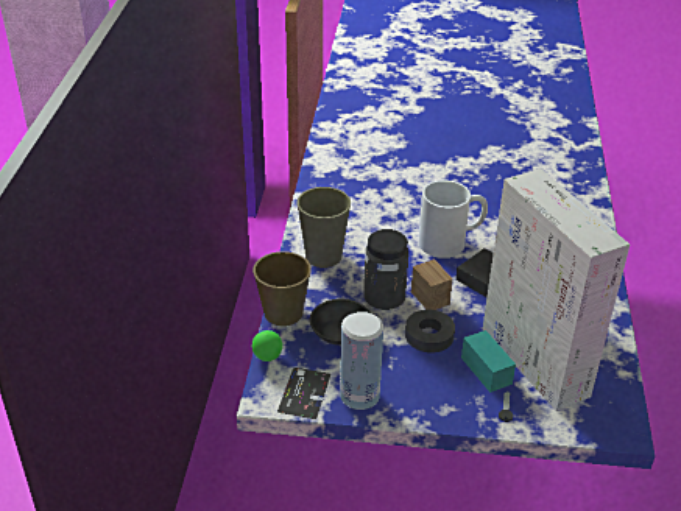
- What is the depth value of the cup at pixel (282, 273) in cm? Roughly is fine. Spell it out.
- one hundred forty-four centimetres
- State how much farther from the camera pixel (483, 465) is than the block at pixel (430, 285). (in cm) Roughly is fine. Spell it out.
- ninety-eight centimetres
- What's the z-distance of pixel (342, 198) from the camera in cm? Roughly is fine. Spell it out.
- one hundred fifty-two centimetres
